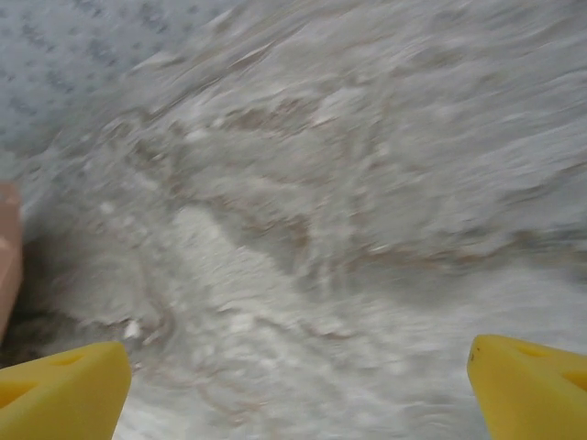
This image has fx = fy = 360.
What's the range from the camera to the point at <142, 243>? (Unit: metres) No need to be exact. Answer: 0.39m.
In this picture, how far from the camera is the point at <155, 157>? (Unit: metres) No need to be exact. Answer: 0.44m, roughly.
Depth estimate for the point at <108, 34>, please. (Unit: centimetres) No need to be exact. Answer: The camera is 53cm from the point at <108, 34>.
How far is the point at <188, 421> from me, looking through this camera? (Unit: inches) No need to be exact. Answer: Roughly 11in from the viewpoint.
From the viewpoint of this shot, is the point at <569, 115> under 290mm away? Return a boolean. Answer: True
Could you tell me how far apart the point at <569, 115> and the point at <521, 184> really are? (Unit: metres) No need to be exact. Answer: Roughly 0.05m.
